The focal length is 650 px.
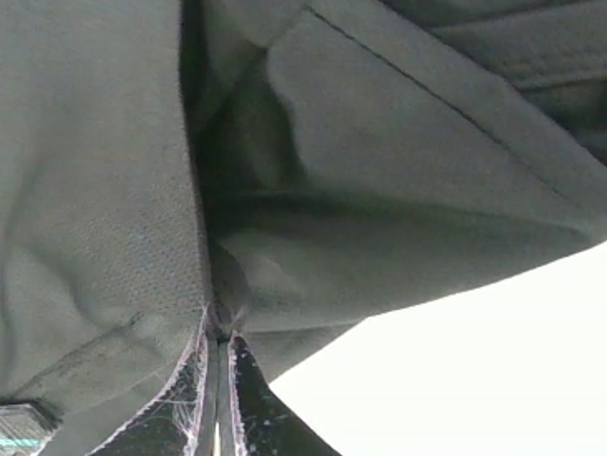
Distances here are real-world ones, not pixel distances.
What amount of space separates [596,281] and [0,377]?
0.613ft

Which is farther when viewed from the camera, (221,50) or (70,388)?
(70,388)

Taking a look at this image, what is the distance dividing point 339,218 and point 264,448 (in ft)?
0.250

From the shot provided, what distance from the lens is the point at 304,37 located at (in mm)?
140

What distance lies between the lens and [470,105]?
129 millimetres

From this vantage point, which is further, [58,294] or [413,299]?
[58,294]

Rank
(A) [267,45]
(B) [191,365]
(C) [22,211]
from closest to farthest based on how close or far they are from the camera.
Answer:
(B) [191,365], (A) [267,45], (C) [22,211]

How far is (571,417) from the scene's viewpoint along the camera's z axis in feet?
0.536

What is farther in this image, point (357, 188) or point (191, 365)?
point (357, 188)

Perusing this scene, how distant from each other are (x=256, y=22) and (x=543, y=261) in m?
0.077

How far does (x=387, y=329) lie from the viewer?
0.175m

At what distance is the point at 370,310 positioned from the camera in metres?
0.153

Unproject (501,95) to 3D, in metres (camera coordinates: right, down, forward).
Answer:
(0.036, -0.024, 0.126)

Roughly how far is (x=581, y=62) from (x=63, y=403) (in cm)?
17.9

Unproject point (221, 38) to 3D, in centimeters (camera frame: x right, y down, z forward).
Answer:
(-1.9, -4.2, 14.6)

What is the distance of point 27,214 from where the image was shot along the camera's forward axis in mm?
190

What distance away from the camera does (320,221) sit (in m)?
0.153

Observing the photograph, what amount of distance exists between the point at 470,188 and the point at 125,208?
8.8 centimetres

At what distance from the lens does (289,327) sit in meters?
0.169

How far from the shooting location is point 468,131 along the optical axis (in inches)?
5.11

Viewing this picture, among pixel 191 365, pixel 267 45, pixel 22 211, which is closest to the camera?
pixel 191 365

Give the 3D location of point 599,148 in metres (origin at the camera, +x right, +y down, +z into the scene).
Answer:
(0.053, -0.014, 0.124)
